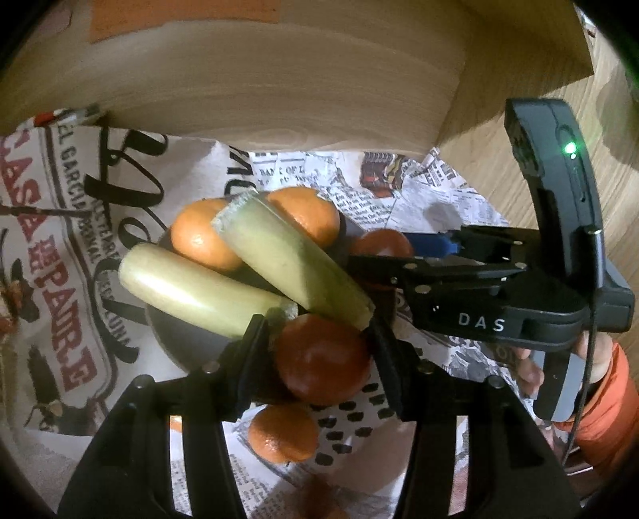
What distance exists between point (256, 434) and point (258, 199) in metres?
0.124

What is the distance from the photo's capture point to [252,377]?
84 millimetres

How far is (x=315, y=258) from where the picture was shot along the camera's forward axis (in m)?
0.142

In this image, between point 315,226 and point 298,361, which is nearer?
point 298,361

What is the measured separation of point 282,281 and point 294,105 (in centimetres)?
22.7

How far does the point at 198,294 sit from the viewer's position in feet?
0.414

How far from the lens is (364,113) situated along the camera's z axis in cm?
29.8

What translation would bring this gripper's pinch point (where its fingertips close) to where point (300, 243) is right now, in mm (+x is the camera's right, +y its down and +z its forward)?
(-10, -42, 9)

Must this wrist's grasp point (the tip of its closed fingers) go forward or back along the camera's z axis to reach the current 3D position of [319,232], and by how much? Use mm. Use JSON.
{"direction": "forward", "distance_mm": 43}

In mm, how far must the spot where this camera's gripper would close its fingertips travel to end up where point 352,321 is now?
29

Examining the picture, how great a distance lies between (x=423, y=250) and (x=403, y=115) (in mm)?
264

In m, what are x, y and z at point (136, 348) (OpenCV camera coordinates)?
(-0.127, 0.063, 0.126)

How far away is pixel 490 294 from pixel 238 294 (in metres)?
0.129

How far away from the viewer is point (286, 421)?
0.101m

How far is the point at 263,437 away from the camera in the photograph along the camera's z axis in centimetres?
9.4

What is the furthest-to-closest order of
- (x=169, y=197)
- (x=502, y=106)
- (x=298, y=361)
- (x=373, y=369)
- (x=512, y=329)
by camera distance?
(x=502, y=106)
(x=169, y=197)
(x=373, y=369)
(x=298, y=361)
(x=512, y=329)

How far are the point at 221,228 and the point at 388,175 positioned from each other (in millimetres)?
328

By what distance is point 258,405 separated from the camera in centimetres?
12.9

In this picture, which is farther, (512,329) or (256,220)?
(256,220)

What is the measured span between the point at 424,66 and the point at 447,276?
0.342 meters

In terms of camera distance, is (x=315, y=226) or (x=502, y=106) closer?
(x=315, y=226)

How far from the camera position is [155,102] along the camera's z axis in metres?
0.176

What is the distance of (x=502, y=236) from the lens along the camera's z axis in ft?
0.442

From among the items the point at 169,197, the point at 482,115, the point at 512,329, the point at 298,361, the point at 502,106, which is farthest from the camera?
the point at 482,115

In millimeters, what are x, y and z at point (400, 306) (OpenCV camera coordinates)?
(69, 42, 200)

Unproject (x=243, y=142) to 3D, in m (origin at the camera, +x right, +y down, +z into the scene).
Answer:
(-0.091, -0.138, 0.264)

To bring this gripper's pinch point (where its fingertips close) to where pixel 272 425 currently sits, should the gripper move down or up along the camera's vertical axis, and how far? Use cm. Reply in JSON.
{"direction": "down", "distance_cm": 4.8}
